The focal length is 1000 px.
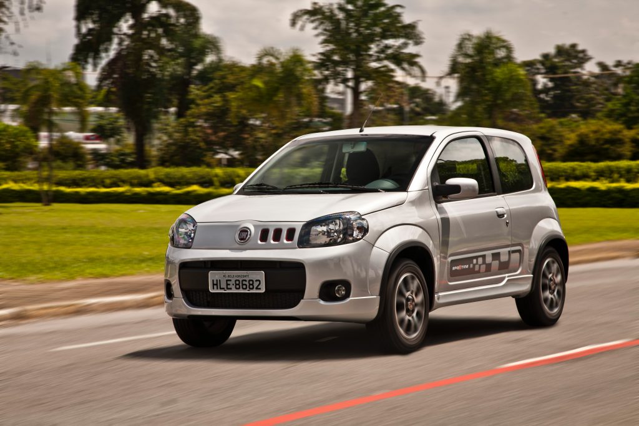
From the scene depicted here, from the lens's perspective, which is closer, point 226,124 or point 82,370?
point 82,370

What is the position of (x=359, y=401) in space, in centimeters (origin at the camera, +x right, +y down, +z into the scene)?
(23, 109, 573)

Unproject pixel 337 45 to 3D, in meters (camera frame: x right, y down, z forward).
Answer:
(0.95, -8.65, 51.34)

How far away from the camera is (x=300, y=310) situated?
6.93 m

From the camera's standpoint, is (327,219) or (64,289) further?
(64,289)

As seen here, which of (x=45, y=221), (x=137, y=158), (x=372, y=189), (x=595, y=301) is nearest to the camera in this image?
(x=372, y=189)

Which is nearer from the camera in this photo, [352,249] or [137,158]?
[352,249]

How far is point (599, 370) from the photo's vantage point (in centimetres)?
676

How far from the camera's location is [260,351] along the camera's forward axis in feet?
25.3

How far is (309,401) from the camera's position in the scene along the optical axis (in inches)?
226

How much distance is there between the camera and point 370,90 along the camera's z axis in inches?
2029

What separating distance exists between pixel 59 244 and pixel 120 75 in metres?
36.5

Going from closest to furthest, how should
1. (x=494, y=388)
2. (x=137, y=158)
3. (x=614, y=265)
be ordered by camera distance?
(x=494, y=388) → (x=614, y=265) → (x=137, y=158)

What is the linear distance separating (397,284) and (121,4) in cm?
4936

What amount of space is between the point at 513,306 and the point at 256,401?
5508 millimetres

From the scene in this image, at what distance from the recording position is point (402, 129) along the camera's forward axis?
840 cm

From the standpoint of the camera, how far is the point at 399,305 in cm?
728

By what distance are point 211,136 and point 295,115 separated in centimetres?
1565

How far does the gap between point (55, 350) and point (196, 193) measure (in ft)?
100

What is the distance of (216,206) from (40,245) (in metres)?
12.1

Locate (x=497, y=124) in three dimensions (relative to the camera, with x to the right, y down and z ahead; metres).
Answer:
(9.39, -4.67, 52.53)

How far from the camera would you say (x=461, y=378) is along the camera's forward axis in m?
6.45

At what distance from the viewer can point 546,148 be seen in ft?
183
